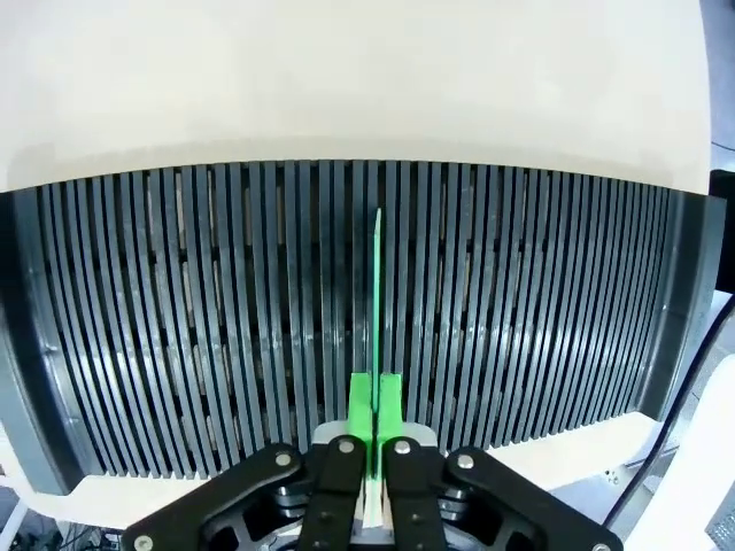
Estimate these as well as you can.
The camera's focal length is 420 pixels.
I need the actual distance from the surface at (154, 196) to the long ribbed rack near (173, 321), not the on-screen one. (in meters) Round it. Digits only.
0.06
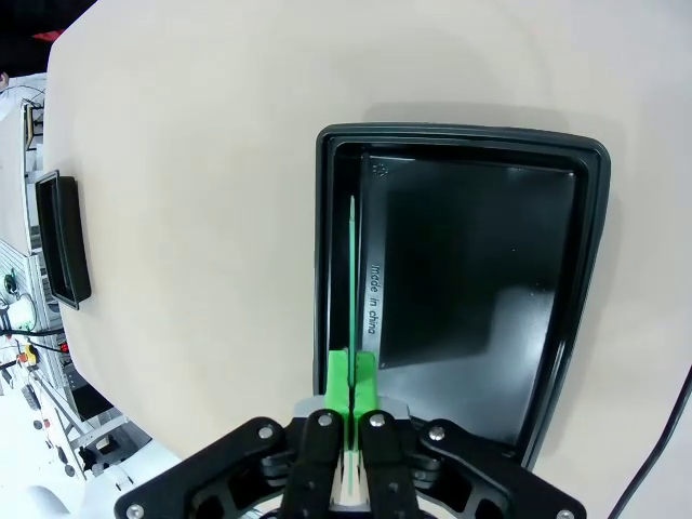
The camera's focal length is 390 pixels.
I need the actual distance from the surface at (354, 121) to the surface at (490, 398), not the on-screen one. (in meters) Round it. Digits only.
0.18
